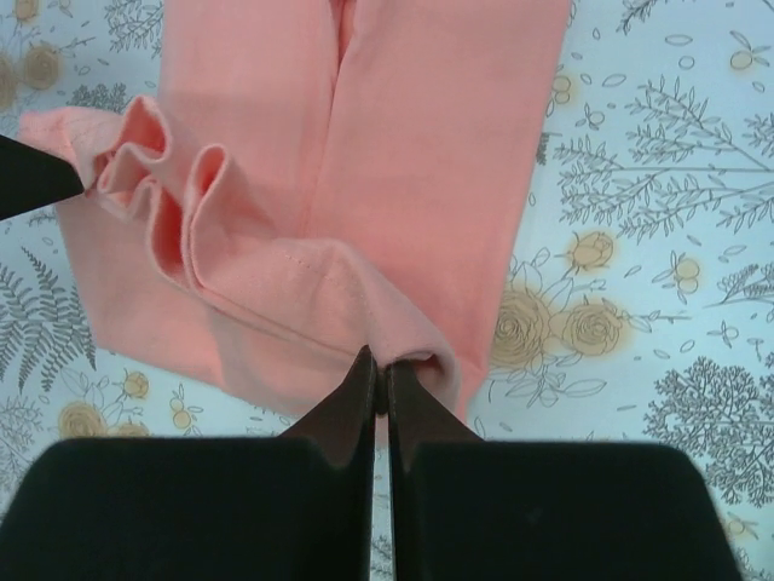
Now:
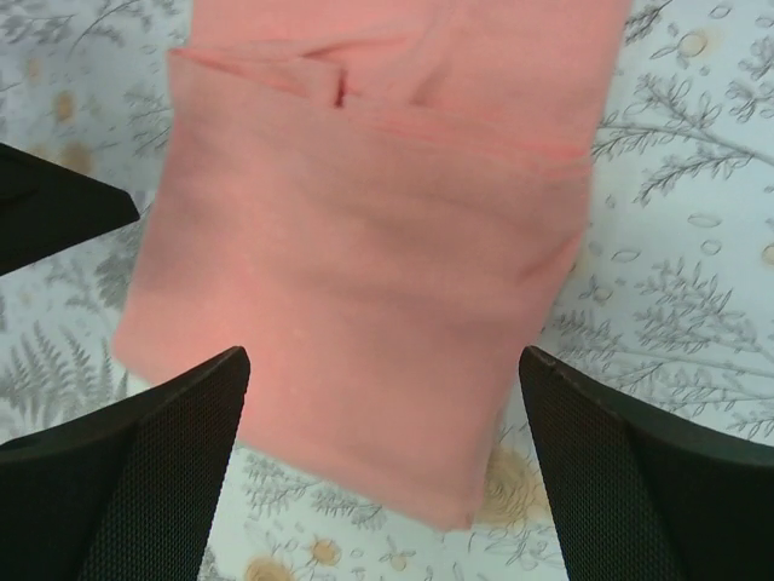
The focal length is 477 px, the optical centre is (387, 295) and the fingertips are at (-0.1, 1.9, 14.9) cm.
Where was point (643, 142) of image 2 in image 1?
out of view
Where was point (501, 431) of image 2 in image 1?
[512, 268]
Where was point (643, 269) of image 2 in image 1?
[630, 91]
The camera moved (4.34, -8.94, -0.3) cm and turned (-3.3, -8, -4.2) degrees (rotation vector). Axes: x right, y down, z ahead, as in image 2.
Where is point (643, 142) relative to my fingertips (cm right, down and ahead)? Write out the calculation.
Match in image 1: out of view, so can't triangulate
Estimated depth ≈ 19.8 cm
Right of the camera ≈ 10.8 cm
Down from the camera ≈ -6.5 cm
From the fingertips = (right, down, depth) - fingertips = (10.8, -6.5, 19.8) - (-0.1, 1.9, 14.9) = (10.9, -8.4, 4.9) cm
Would closing now pinch that exact spot? no
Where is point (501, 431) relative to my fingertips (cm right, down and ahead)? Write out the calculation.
Match in image 1: (512, 268)
Lens distortion: small
Without the rotation = (512, 268) rotated by (3.3, 8, 4.2) degrees = (590, 251)
Parallax in y = 251 - 431 = -180 px
Pixels from centre = 251 - 295 = -44 px
Depth = (focal length × move down - pixels from centre × move ahead) / parallax = (477 × (-8.94) - (-44) × (-0.3)) / (-180) = (-4264.38 - 13.2) / (-180) = -4277.58 / (-180) = 23.8 cm
Right of the camera = (x - centre x) × depth / focal length = (501 - 387) × 23.8 / 477 = 5.7 cm
Down from the camera = (y - centre y) × depth / focal length = (431 - 295) × 23.8 / 477 = 6.8 cm
From the fingertips = (right, down, depth) - fingertips = (5.7, 6.8, 23.8) - (-0.1, 1.9, 14.9) = (5.8, 4.9, 8.9) cm
Would closing now pinch that exact spot? no
